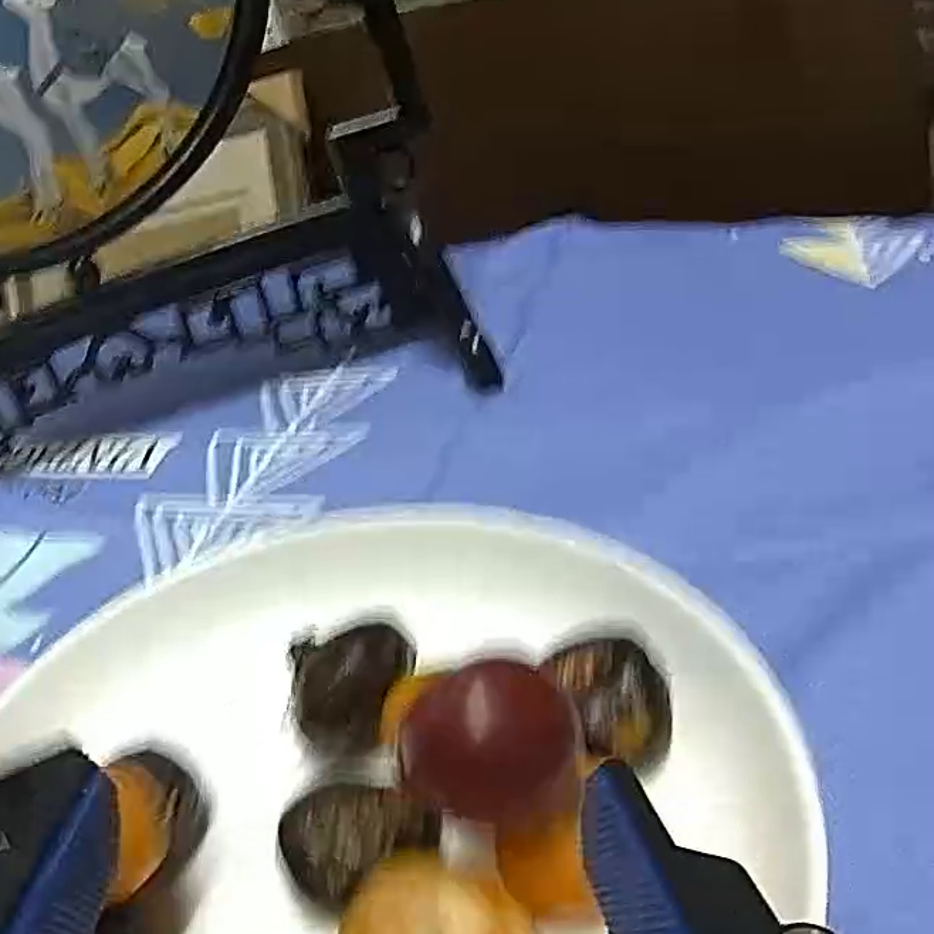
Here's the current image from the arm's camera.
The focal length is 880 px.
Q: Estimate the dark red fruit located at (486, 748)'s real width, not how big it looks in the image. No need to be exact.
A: Best guess: 0.04 meters.
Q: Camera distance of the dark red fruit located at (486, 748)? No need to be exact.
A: Around 0.18 meters.
